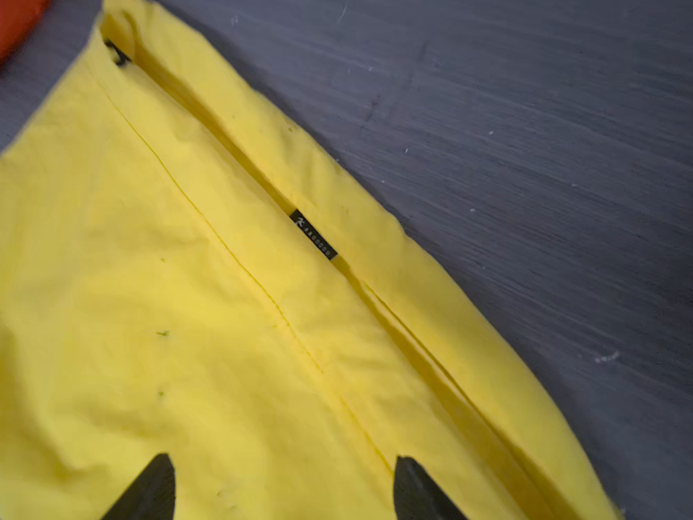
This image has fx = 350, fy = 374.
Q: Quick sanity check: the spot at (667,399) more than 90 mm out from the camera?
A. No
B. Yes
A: B
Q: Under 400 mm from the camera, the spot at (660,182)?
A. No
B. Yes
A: B
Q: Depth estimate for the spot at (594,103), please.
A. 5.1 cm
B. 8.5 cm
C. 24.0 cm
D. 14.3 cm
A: C
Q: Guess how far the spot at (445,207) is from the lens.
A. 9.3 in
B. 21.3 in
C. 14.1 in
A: A
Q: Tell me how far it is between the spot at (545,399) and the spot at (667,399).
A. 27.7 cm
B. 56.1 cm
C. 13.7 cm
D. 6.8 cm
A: D
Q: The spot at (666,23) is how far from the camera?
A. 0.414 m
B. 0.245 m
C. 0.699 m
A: B
